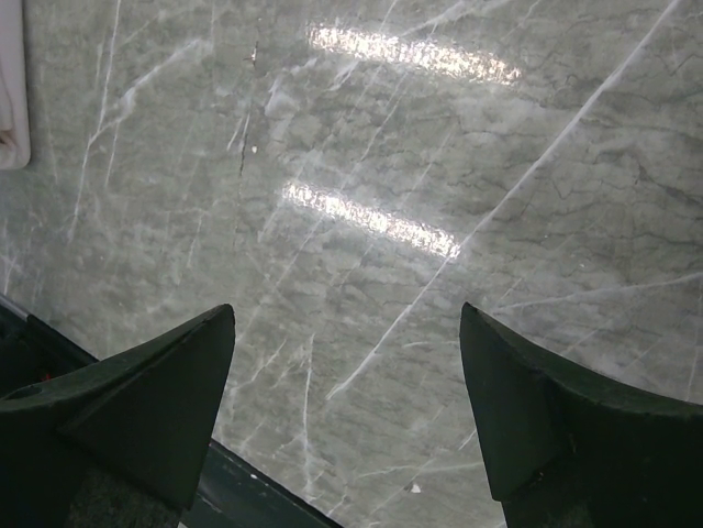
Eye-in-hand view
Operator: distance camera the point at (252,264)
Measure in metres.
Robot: Roughly 0.302 m.
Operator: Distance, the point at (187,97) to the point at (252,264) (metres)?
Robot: roughly 0.121 m
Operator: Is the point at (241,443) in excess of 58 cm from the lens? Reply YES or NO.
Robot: NO
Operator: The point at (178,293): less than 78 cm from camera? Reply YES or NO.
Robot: YES
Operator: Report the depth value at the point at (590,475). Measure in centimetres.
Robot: It's roughly 6.3 cm from the lens.
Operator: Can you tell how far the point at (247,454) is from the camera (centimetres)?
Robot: 35.8 cm, roughly.
